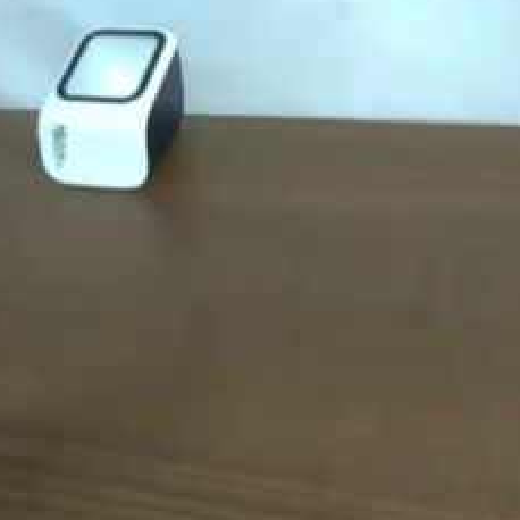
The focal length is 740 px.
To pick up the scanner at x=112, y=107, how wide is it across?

11.6cm

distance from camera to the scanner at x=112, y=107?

55.6cm

